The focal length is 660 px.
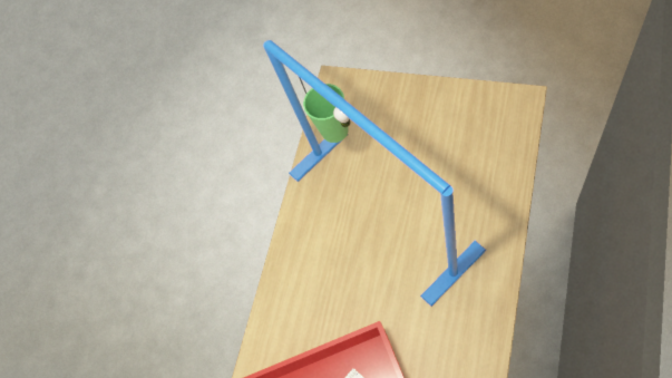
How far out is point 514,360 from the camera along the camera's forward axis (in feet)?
6.156

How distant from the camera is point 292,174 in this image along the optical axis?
1484 millimetres

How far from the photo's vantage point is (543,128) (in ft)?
7.030

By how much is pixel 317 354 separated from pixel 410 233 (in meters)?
0.319

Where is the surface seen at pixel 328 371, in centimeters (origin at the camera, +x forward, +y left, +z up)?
(130.3, 1.6, -35.9)

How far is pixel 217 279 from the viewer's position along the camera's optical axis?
7.017 ft

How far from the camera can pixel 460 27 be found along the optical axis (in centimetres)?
235.7

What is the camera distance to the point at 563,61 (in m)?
2.227

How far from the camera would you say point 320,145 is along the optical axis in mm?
1500

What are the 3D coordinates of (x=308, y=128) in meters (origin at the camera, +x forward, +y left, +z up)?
(1.378, 0.059, 0.126)

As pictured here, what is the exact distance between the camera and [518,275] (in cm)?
131.4
